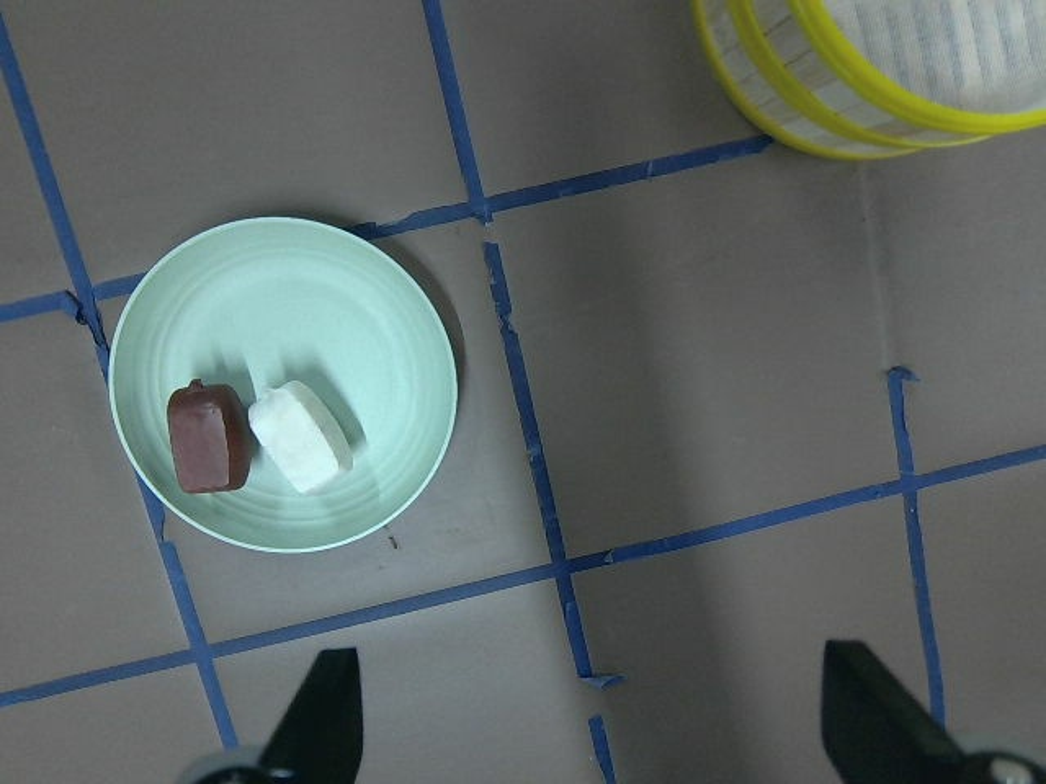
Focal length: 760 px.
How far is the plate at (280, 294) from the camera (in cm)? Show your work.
True size ≈ 19.9 cm
Edges: (108, 385), (456, 385)
Size in pixels = 456 − 108 = 348 px
Distance = focal length × true size ÷ size in pixels = 760 × 19.9 ÷ 348 = 43.5 cm
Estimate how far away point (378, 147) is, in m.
0.448
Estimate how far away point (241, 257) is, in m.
0.442
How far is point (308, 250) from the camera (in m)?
0.443
